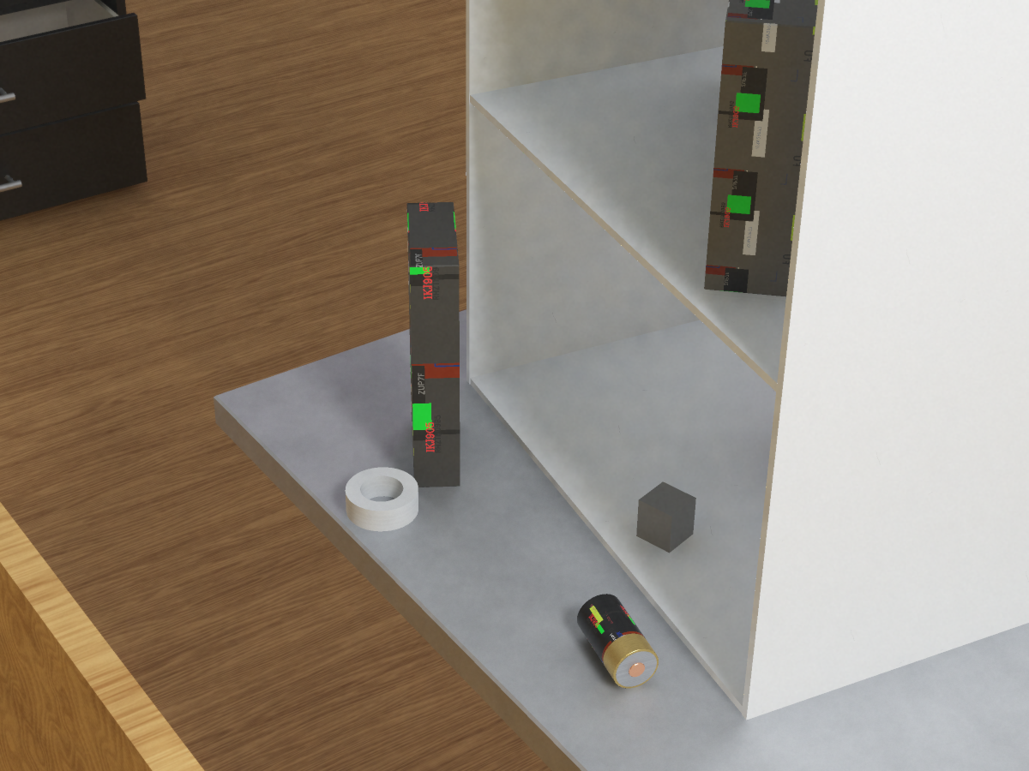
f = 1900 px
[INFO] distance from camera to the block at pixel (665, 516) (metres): 1.36
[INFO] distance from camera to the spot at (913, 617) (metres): 1.26
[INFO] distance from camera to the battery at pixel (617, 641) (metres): 1.25
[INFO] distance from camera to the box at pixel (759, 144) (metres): 1.13
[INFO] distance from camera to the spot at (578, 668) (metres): 1.28
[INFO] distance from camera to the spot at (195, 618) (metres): 2.22
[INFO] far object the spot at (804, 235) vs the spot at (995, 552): spot at (995, 552)
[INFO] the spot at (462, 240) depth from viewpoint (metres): 2.98
